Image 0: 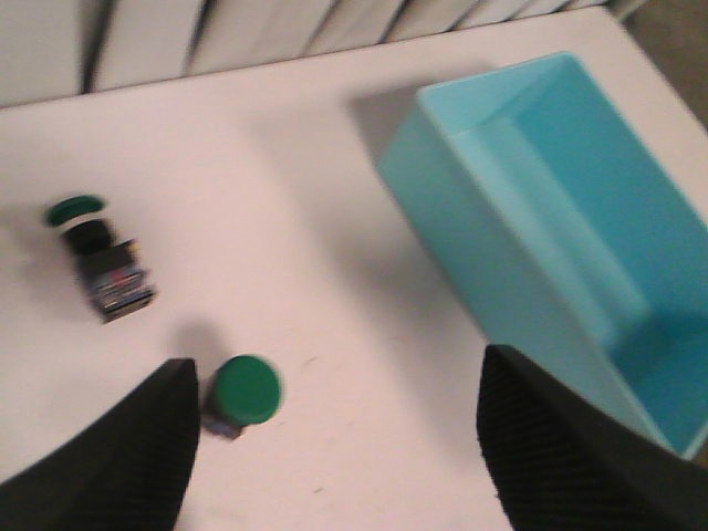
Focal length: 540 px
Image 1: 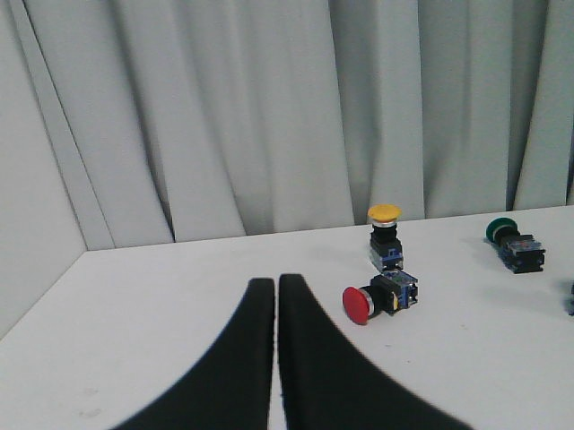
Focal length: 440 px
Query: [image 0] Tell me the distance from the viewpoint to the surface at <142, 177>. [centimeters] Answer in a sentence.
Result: The distance from the camera to the surface at <142, 177> is 39.8cm.
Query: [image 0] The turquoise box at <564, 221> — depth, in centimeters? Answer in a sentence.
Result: Measured from the camera, the turquoise box at <564, 221> is 56.8cm away.
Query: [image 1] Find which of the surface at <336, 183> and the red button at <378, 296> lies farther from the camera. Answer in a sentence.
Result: Out of the surface at <336, 183> and the red button at <378, 296>, the one further from the camera is the surface at <336, 183>.
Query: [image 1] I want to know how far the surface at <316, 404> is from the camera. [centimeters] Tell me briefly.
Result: From the lens, the surface at <316, 404> is about 6.5cm away.
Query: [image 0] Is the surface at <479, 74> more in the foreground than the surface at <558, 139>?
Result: yes
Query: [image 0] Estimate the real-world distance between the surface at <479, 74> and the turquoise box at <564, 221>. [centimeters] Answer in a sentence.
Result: The distance from the surface at <479, 74> to the turquoise box at <564, 221> is 20.7cm.
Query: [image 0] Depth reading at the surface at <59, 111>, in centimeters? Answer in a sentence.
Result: The distance from the camera to the surface at <59, 111> comes out to 39.1cm.
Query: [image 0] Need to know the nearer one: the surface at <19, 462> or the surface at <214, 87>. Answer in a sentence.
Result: Of the surface at <19, 462> and the surface at <214, 87>, the shallower in depth is the surface at <19, 462>.
